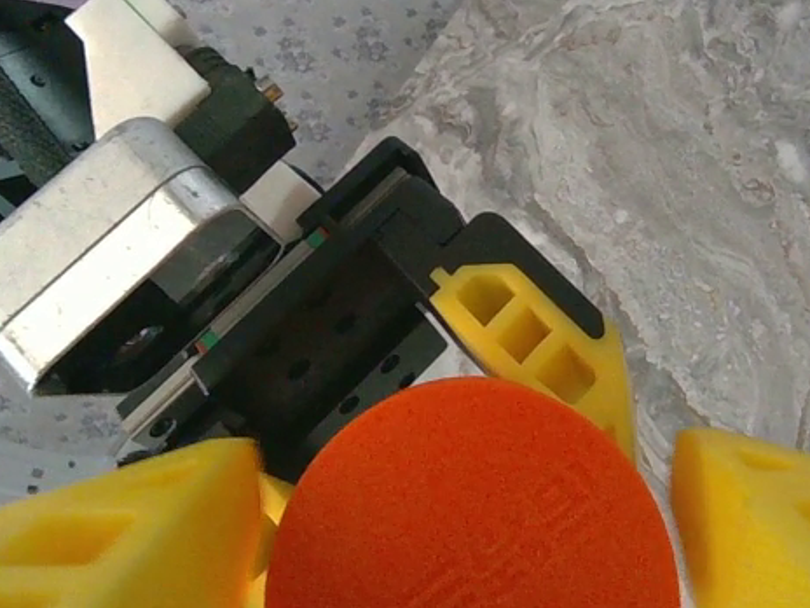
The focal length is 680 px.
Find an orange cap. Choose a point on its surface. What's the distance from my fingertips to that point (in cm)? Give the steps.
Where the fingertips would meet: pixel (465, 465), depth ≈ 9.3 cm
Orange cap: pixel (468, 502), depth ≈ 7.8 cm
Forward = object depth - fingertip depth = 7.8 - 9.3 = -1.5 cm
Right of the fingertips ≈ 0.0 cm
Down from the fingertips ≈ -0.1 cm
Total distance = √(forward² + right² + down²) = √((-1.5)² + 0.0² + (-0.1)²) = 1.5 cm
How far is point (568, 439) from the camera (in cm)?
8.1
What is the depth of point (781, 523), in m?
0.065
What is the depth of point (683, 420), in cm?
38.1
